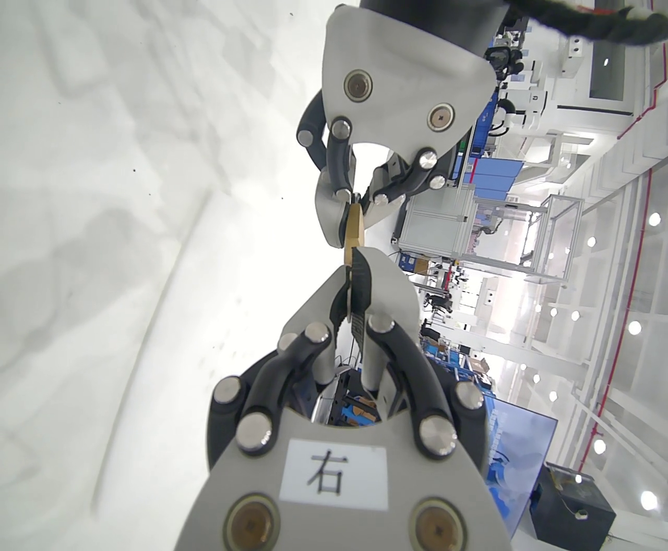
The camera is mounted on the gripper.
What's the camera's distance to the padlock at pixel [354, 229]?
152 mm
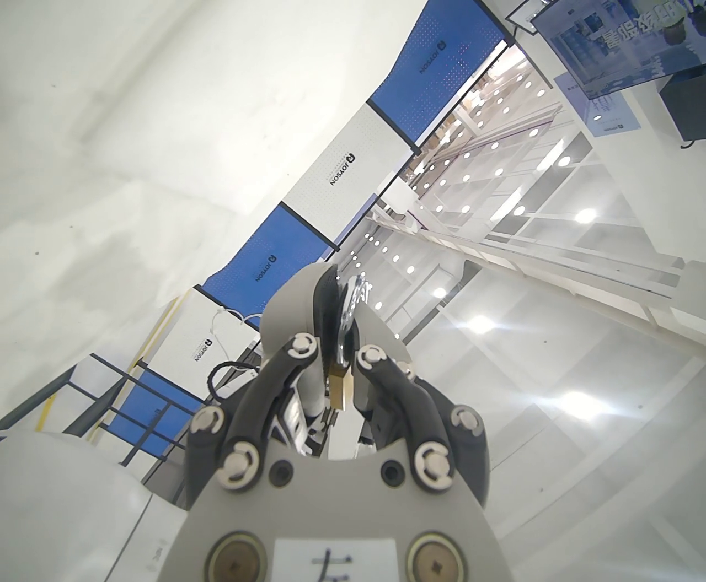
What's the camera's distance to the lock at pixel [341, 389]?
131 mm
